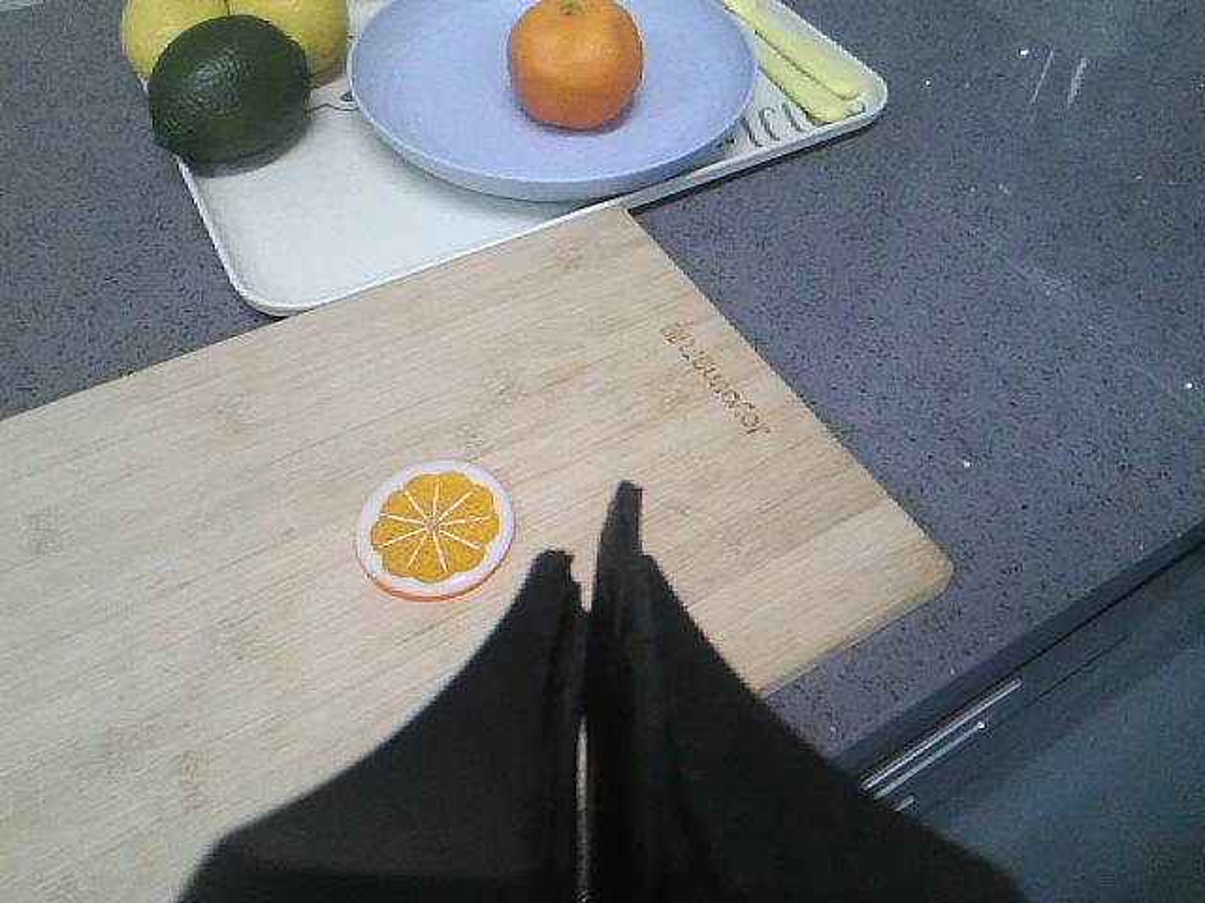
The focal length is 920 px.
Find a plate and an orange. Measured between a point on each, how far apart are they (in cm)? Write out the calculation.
Plate: pixel (428, 74), depth ≈ 55.6 cm
Orange: pixel (575, 51), depth ≈ 47.4 cm
Difference across the image ≈ 9.2 cm
Depth difference = 55.6 - 47.4 = 8.2 cm
Distance = √(difference across the image² + depth difference²) = √(9.2² + 8.2²) = 12.3 cm
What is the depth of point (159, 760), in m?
0.286
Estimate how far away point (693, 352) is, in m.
0.398
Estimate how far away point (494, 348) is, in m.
0.400
